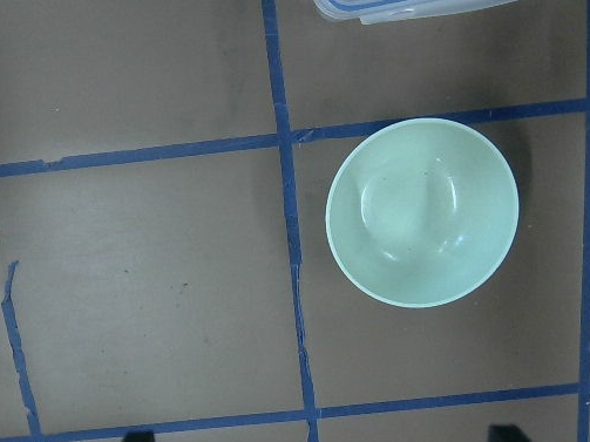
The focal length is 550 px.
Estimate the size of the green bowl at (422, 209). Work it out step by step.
Physical size ≈ 13.5 cm
Opposite edges: (326, 212), (517, 212)
Apparent size = 517 - 326 = 191 px
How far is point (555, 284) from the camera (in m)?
0.46
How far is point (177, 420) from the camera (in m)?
0.49
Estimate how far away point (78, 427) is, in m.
0.49
